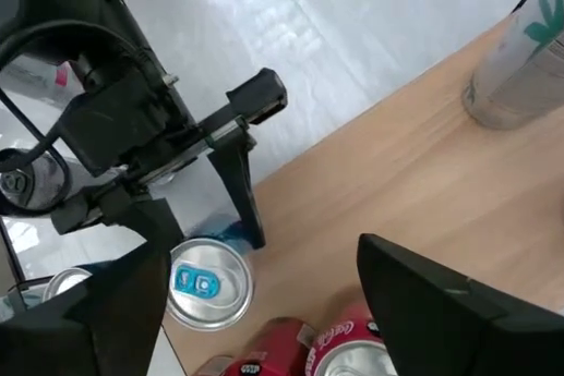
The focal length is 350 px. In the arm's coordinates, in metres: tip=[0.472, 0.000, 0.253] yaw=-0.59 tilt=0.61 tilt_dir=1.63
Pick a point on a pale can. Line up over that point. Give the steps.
Pale can: at (528, 65)
Going straight down, the gripper lands at: (338, 244)
Error right in the picture ≈ 0.107 m
Error up in the picture ≈ 0.093 m
Picture right, in the arm's axes = (cos(yaw), sin(yaw)) = (cos(-0.59), sin(-0.59)) = (0.831, -0.556)
Picture up, in the arm's axes = (-sin(yaw), cos(yaw)) = (0.556, 0.831)
Move = error right · picture right + error up · picture up = 0.107 · (0.831, -0.556) + 0.093 · (0.556, 0.831) = (0.141, 0.018) m
New position = tip + move = (0.472, 0.000) + (0.141, 0.018) = (0.613, 0.018) m
Length of the move = √(0.141² + 0.018²) = 0.142 m
Lined up to begin with (within 0.02 m)? 0.142 ≥ 0.02, so no
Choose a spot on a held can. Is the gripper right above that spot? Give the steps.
Held can: at (206, 286)
Going straight down, the gripper lands at: (338, 244)
Error right in the picture ≈ -0.054 m
Error up in the picture ≈ -0.020 m
Picture right, in the arm's axes = (cos(yaw), sin(yaw)) = (cos(-0.59), sin(-0.59)) = (0.831, -0.556)
Picture up, in the arm's axes = (-sin(yaw), cos(yaw)) = (0.556, 0.831)
Move = error right · picture right + error up · picture up = -0.054 · (0.831, -0.556) + (-0.020) · (0.556, 0.831) = (-0.056, 0.013) m
New position = tip + move = (0.472, 0.000) + (-0.056, 0.013) = (0.416, 0.013) m
Length of the move = √((-0.056)² + 0.013²) = 0.057 m
Lined up (within 0.02 m)? 0.057 ≥ 0.02, so no
